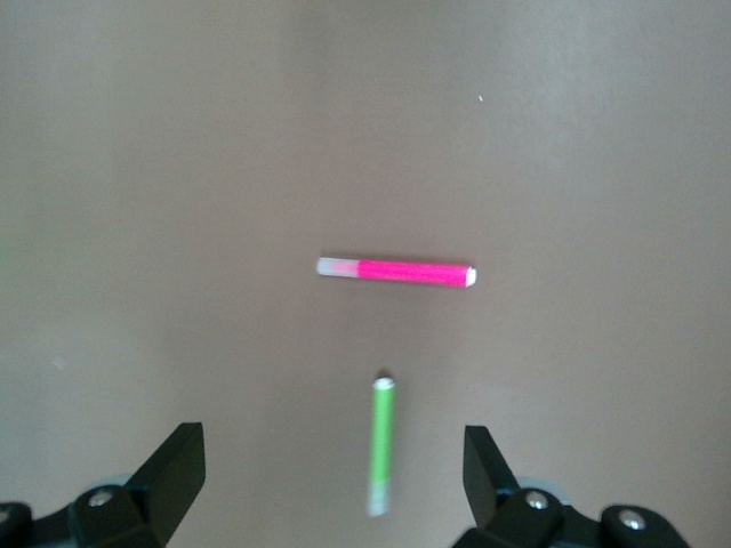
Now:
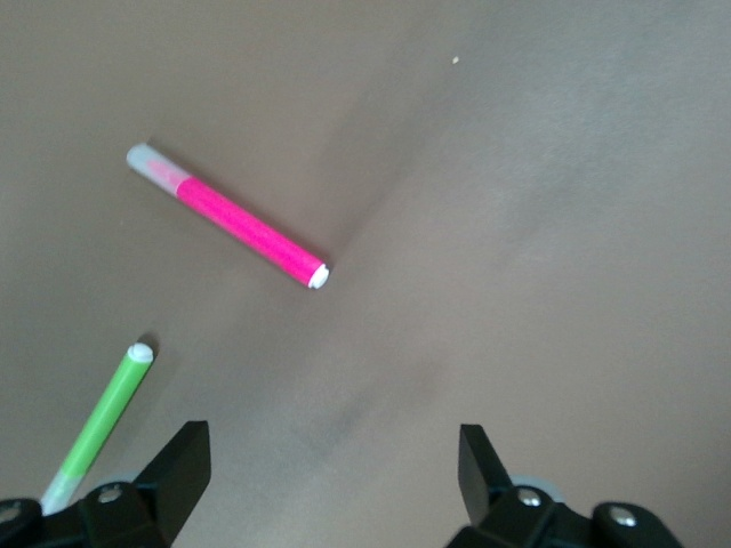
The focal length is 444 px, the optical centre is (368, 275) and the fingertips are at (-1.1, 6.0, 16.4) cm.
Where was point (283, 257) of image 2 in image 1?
[441, 277]
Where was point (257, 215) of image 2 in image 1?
[410, 261]
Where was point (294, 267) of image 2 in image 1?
[451, 280]
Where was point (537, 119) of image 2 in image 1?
[554, 101]
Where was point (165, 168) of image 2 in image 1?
[342, 264]
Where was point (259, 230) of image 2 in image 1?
[417, 269]
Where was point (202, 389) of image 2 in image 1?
[433, 388]
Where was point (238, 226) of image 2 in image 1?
[404, 273]
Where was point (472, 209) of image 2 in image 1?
[544, 180]
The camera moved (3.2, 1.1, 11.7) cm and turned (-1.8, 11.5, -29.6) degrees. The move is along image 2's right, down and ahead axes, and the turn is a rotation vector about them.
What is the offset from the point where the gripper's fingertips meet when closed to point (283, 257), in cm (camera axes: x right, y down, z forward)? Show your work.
Same point in image 1: (441, 277)
Lens distortion: small
Corrected for the turn = (441, 277) rotated by (1.8, -11.5, 29.6) degrees = (348, 277)
Parallax in x = 348 - 283 = 65 px
Pixels from centre = 348 - 368 = -20 px
Depth = (focal length · move right - pixels from centre · move ahead) / parallax = (444 · 3.2 - (-20) · 11.7) / 65 = (1420.8 - (-234)) / 65 = 1654.8 / 65 = 25.5 cm
Right of the camera = (x - centre x) · depth / focal length = (283 - 368) · 25.5 / 444 = -4.9 cm
Down from the camera = (y - centre y) · depth / focal length = (257 - 275) · 25.5 / 444 = -1.0 cm
Offset = (right, down, depth) - fingertips = (-4.9, -1.0, 25.5) - (-1.1, 6.0, 16.4) = (-3.8, -7.0, 9.1) cm
Between the fingers? no
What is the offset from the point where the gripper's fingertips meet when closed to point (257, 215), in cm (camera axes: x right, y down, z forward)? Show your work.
Same point in image 1: (410, 261)
Lens distortion: small
Corrected for the turn = (410, 261) rotated by (1.8, -11.5, 29.6) degrees = (329, 248)
Parallax in x = 329 - 257 = 72 px
Pixels from centre = 329 - 368 = -39 px
Depth = (focal length · move right - pixels from centre · move ahead) / parallax = (444 · 3.2 - (-39) · 11.7) / 72 = (1420.8 - (-456.3)) / 72 = 1877.1 / 72 = 26.1 cm
Right of the camera = (x - centre x) · depth / focal length = (257 - 368) · 26.1 / 444 = -6.5 cm
Down from the camera = (y - centre y) · depth / focal length = (215 - 275) · 26.1 / 444 = -3.5 cm
Offset = (right, down, depth) - fingertips = (-6.5, -3.5, 26.1) - (-1.1, 6.0, 16.4) = (-5.4, -9.5, 9.7) cm
Between the fingers? no
